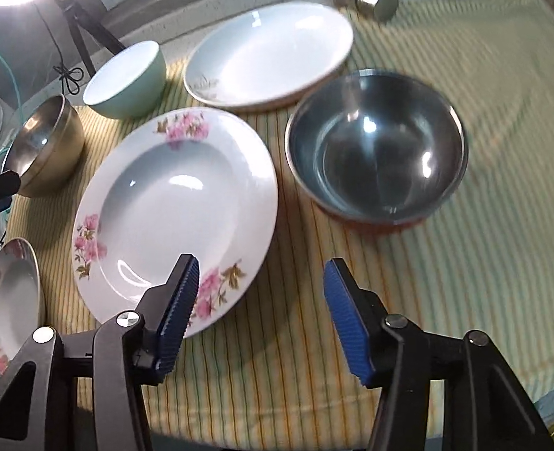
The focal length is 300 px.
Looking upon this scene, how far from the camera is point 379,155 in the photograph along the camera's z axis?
0.640ft

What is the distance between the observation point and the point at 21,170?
11.44 inches

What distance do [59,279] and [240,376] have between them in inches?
8.95

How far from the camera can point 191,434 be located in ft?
0.573

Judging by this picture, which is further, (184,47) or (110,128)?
(184,47)

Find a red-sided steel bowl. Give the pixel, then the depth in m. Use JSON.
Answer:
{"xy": [376, 153], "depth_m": 0.196}

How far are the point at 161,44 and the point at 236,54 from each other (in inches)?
9.85

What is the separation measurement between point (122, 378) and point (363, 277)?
0.531 ft

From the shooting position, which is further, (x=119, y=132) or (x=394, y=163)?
(x=119, y=132)

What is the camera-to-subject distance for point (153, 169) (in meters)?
0.260

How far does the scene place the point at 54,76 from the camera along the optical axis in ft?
1.488

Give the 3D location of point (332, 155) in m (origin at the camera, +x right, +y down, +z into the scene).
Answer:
(0.039, -0.047, 0.197)

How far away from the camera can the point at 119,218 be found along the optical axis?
25.1 cm

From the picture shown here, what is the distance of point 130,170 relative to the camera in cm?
25.6

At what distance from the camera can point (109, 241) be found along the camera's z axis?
24.1cm

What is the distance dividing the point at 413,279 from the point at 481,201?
0.260 ft

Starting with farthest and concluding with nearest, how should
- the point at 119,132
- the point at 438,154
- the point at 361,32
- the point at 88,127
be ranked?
the point at 88,127 → the point at 119,132 → the point at 361,32 → the point at 438,154

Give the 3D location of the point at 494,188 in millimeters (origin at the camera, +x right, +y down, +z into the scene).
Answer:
(166, -22, 180)
